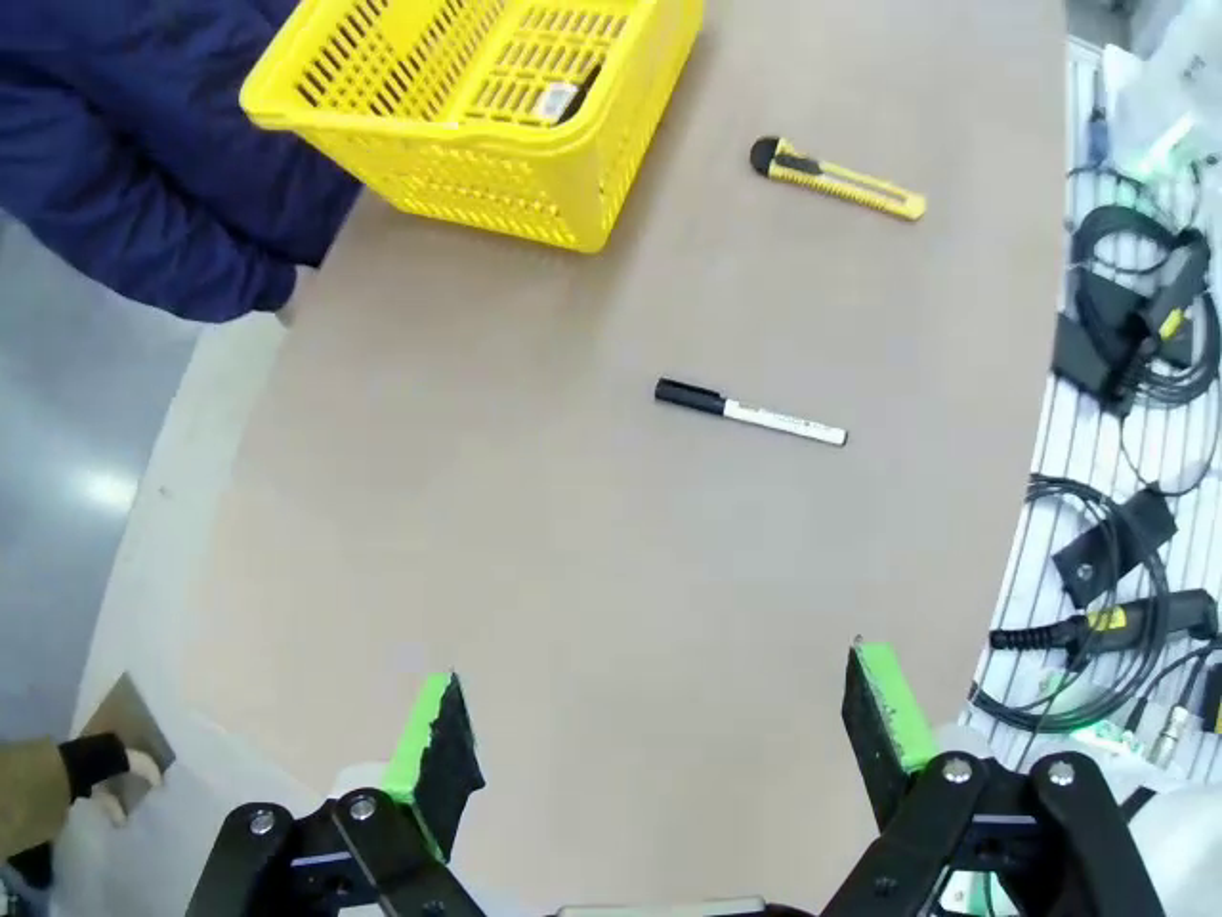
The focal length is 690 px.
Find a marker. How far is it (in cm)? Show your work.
Position in the image: (749, 413)
Edges: (655, 387), (846, 439)
Apparent size = √((846 - 655)² + (439 - 387)²) = 198 px
Actual size ≈ 13.9 cm
Distance = focal length × actual size / apparent size = 690 × 13.9 / 198 = 48.4 cm
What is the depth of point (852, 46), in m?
0.53
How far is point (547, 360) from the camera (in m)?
0.51
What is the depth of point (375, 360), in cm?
52.8
